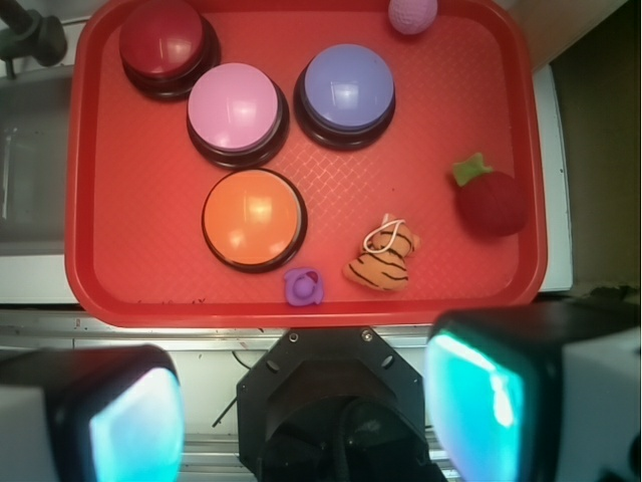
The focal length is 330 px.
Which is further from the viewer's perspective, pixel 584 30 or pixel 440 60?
pixel 440 60

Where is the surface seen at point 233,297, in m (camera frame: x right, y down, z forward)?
(-0.061, 0.044, 0.282)

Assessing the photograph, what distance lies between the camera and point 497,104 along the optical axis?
0.293m

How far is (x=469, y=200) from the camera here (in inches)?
10.37

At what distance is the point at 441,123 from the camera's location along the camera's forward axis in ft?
0.956

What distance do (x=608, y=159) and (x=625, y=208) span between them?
0.147 ft

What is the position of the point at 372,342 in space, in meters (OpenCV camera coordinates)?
(0.055, 0.079, 0.267)

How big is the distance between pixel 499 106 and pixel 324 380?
11.16 inches

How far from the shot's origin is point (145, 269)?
0.926 feet

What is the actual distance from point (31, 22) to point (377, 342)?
415 mm

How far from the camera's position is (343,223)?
0.938 feet

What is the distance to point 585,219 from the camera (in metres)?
0.285

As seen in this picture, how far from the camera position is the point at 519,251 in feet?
0.941

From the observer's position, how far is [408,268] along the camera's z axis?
285 millimetres

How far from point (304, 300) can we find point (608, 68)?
319 mm

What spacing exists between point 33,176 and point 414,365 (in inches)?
15.16

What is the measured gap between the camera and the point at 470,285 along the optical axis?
11.23 inches

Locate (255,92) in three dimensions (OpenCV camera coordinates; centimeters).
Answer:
(-3.9, -12.0, 25.7)

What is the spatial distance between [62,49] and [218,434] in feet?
1.258
